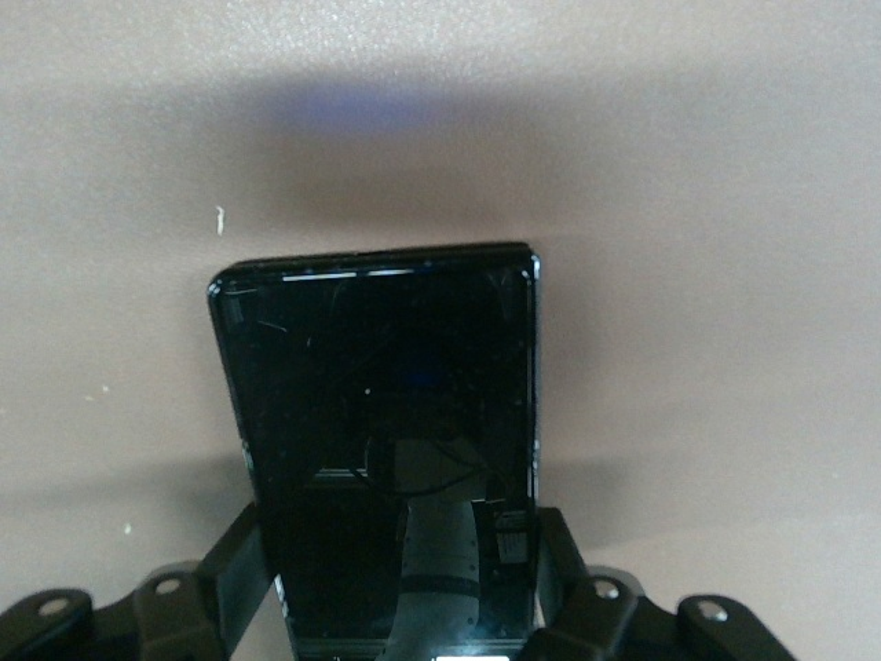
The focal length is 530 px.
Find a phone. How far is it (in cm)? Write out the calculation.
Pixel: (380, 368)
Opposite edges: (245, 459), (537, 449)
Size in the image = √((537 − 245)² + (459 − 449)²) = 292 px
Physical size ≈ 6.9 cm
Depth = focal length × physical size / size in the image = 530 × 6.9 / 292 = 12.5 cm
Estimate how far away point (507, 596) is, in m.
0.139
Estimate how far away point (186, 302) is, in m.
0.120
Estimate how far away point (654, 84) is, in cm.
10.8
